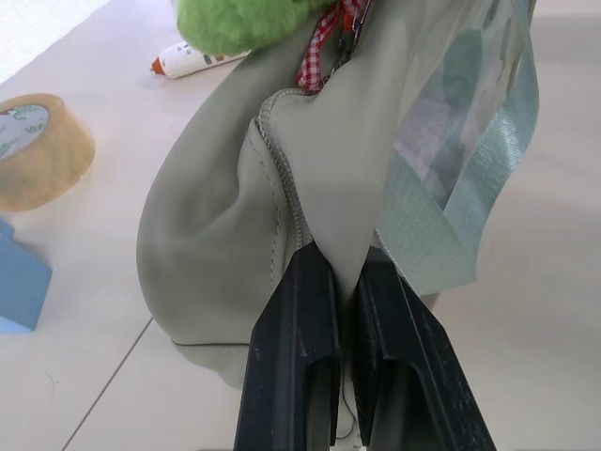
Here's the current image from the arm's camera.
The surface at <273, 74> — depth? Roughly is fine. Spell it out.

one hundred millimetres

The zipper @ <291, 197> — depth? Roughly is fine. Spell it out.

ninety-three millimetres

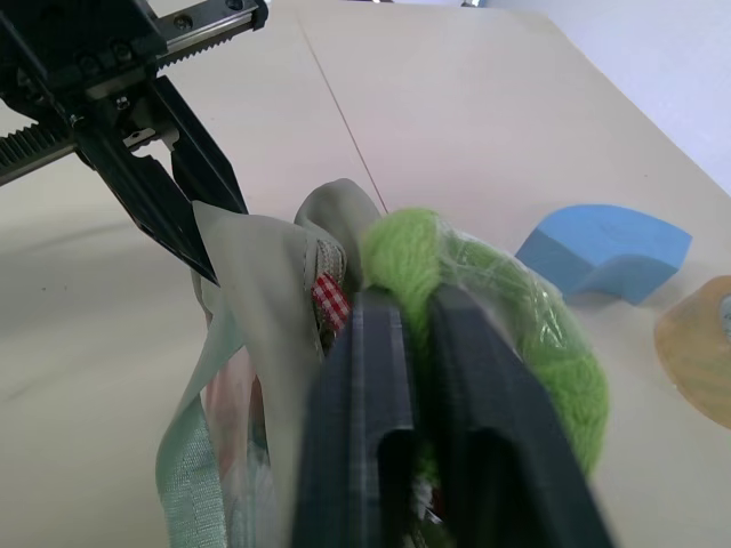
The surface at <321, 236> — depth? Roughly is fine. Spell it out.

one hundred twenty-three millimetres

The surface at <491, 335> — depth? Roughly is fine. Spell it out.

seventy-one millimetres

